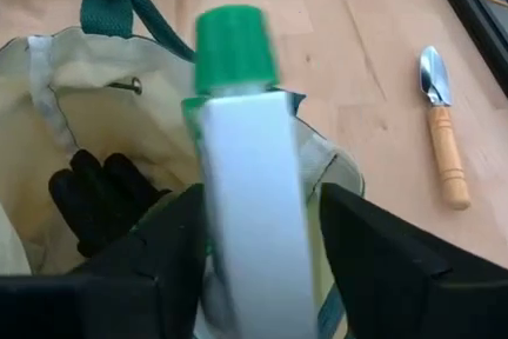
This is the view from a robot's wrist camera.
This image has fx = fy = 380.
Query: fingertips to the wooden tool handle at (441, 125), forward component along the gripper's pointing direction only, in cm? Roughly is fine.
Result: To be level with the wooden tool handle at (441, 125), the gripper must still advance 20cm.
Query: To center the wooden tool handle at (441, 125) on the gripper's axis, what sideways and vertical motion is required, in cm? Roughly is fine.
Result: The alignment correction needed for the wooden tool handle at (441, 125) in the end effector's frame is 17cm to the right and 5cm down.
